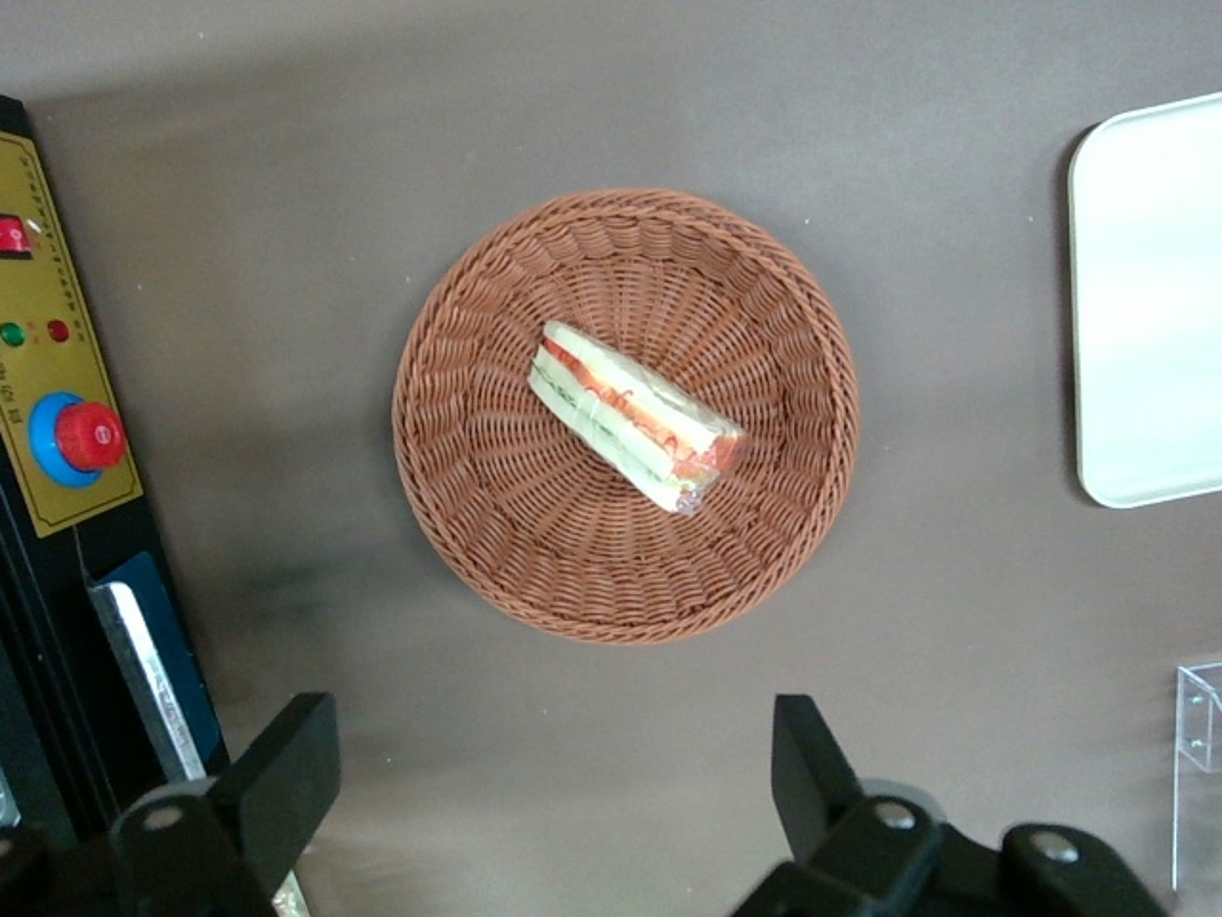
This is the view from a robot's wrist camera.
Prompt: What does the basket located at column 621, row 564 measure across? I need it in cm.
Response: About 29.3cm

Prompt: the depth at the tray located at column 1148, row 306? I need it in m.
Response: About 0.496m

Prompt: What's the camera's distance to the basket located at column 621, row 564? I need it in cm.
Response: About 53.8cm

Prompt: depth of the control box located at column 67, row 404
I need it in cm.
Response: About 43.6cm

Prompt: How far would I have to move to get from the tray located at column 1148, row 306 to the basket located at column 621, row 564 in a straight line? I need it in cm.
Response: About 40.0cm

